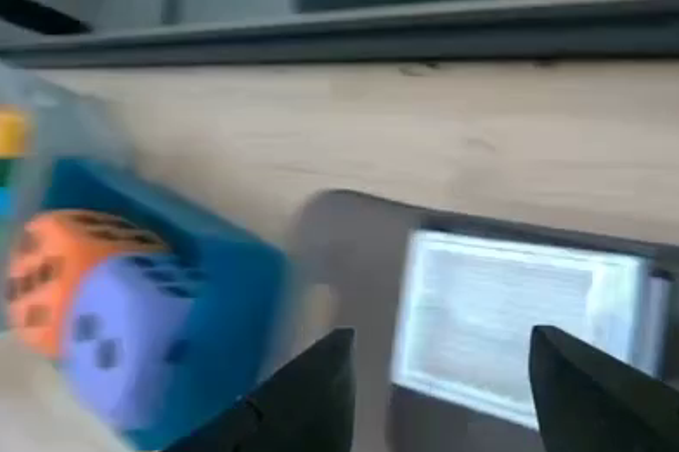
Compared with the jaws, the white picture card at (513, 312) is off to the right.
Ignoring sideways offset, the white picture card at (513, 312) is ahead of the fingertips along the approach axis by 9.1 centimeters.
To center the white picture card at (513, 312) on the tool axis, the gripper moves 3.6 centimeters to the right and 3.8 centimeters down.
